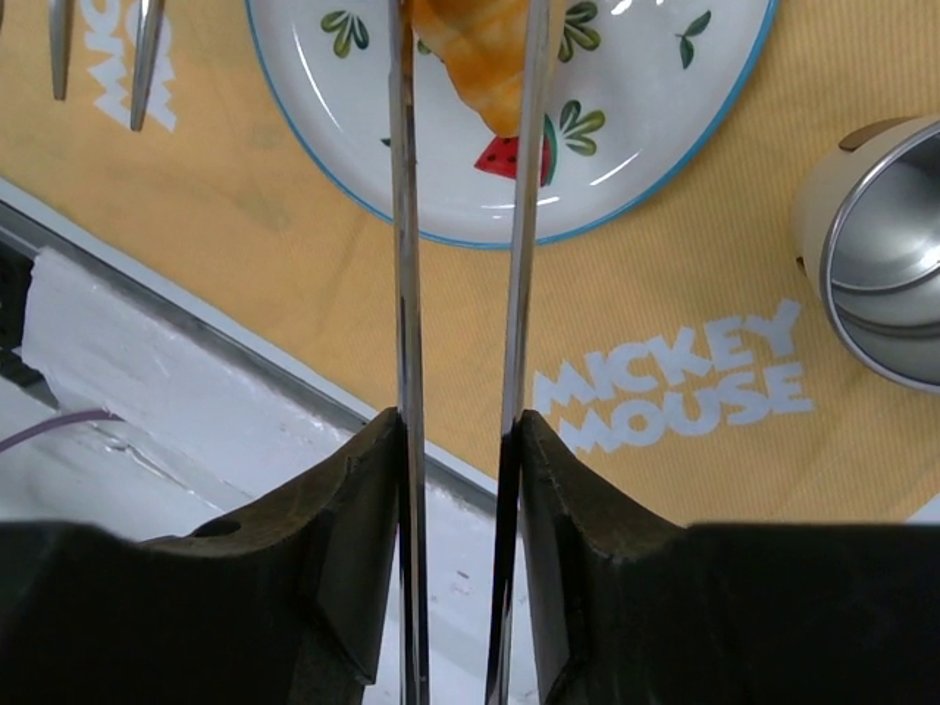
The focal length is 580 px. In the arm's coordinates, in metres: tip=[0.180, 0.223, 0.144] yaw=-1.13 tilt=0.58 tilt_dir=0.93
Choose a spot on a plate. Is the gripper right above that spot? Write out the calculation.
Plate: at (654, 72)
Where the gripper would land: (557, 289)
Offset right in the picture ≈ 0.035 m
Offset up in the picture ≈ 0.090 m
Picture right, in the arm's axes = (cos(yaw), sin(yaw)) = (cos(-1.13), sin(-1.13)) = (0.427, -0.904)
Picture up, in the arm's axes = (-sin(yaw), cos(yaw)) = (0.904, 0.427)
Move = offset right * picture right + offset up * picture up = 0.035 * (0.427, -0.904) + 0.090 * (0.904, 0.427) = (0.096, 0.007) m
Target = tip + move = (0.180, 0.223) + (0.096, 0.007) = (0.276, 0.230) m
Distance to move = sqrt(0.096^2 + 0.007^2) = 0.096 m
Lined up (within 0.02 m)? 0.096 >= 0.02, so no
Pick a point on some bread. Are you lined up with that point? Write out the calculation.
Bread: at (475, 35)
Where the gripper would land: (557, 289)
Offset right in the picture ≈ -0.026 m
Offset up in the picture ≈ 0.101 m
Picture right, in the arm's axes = (cos(yaw), sin(yaw)) = (cos(-1.13), sin(-1.13)) = (0.427, -0.904)
Picture up, in the arm's axes = (-sin(yaw), cos(yaw)) = (0.904, 0.427)
Move = offset right * picture right + offset up * picture up = -0.026 * (0.427, -0.904) + 0.101 * (0.904, 0.427) = (0.080, 0.067) m
Target = tip + move = (0.180, 0.223) + (0.080, 0.067) = (0.260, 0.290) m
Distance to move = sqrt(0.080^2 + 0.067^2) = 0.104 m
Lined up (within 0.02 m)? 0.104 >= 0.02, so no
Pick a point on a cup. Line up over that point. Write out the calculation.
Cup: at (840, 201)
Where the gripper would land: (557, 289)
Offset right in the picture ≈ 0.089 m
Offset up in the picture ≈ 0.053 m
Picture right, in the arm's axes = (cos(yaw), sin(yaw)) = (cos(-1.13), sin(-1.13)) = (0.427, -0.904)
Picture up, in the arm's axes = (-sin(yaw), cos(yaw)) = (0.904, 0.427)
Move = offset right * picture right + offset up * picture up = 0.089 * (0.427, -0.904) + 0.053 * (0.904, 0.427) = (0.086, -0.058) m
Target = tip + move = (0.180, 0.223) + (0.086, -0.058) = (0.266, 0.165) m
Distance to move = sqrt(0.086^2 + (-0.058)^2) = 0.104 m
Lined up before the move (within 0.02 m)? 0.104 >= 0.02, so no
